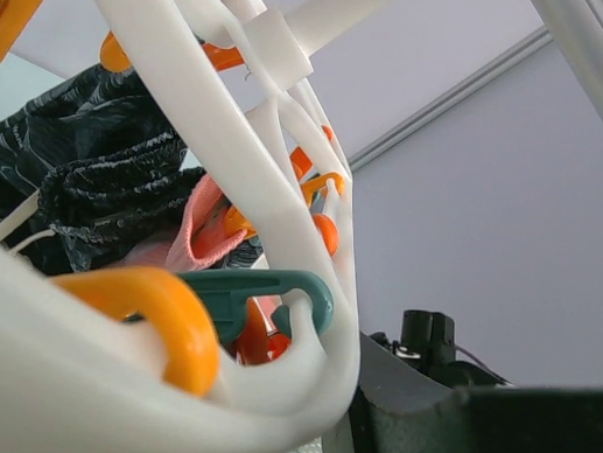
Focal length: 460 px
[INFO] the point at (533, 46) z-depth: 0.955 m
[INFO] deeper of the point at (489, 271) and the point at (36, 25): the point at (489, 271)
[INFO] distance camera to the point at (498, 83): 0.987 m
[INFO] more distant of the point at (570, 339) / the point at (507, 99): the point at (507, 99)
[INFO] the point at (419, 294) depth value: 0.966 m
[INFO] 3D distance between the point at (570, 339) and the point at (498, 83): 0.536 m
